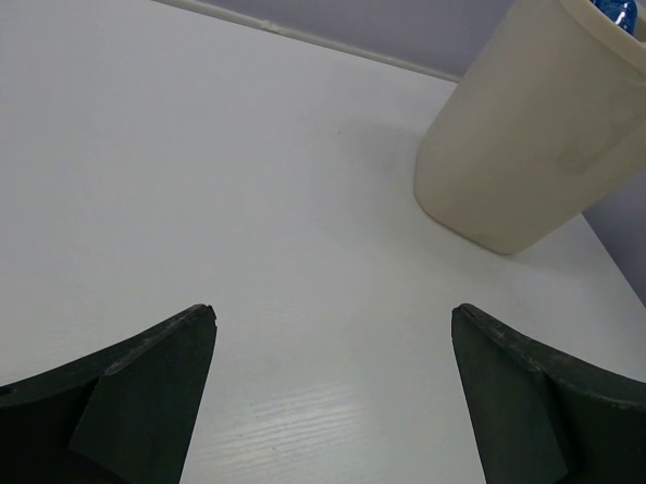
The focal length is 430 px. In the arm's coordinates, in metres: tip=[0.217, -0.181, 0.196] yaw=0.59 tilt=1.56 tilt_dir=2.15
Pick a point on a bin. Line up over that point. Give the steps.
Bin: pixel (567, 106)
Going straight down, the gripper lands at: (222, 448)
Error right in the picture ~ 0.225 m
Error up in the picture ~ 0.279 m
Picture right, in the arm's axes = (cos(yaw), sin(yaw)) = (cos(0.59), sin(0.59)) = (0.831, 0.556)
Picture up, in the arm's axes = (-sin(yaw), cos(yaw)) = (-0.556, 0.831)
Move = error right * picture right + error up * picture up = 0.225 * (0.831, 0.556) + 0.279 * (-0.556, 0.831) = (0.032, 0.357) m
Target = tip + move = (0.217, -0.181) + (0.032, 0.357) = (0.249, 0.176) m
Length of the move = sqrt(0.032**2 + 0.357**2) = 0.358 m
Lined up already (within 0.02 m)? 0.358 >= 0.02, so no
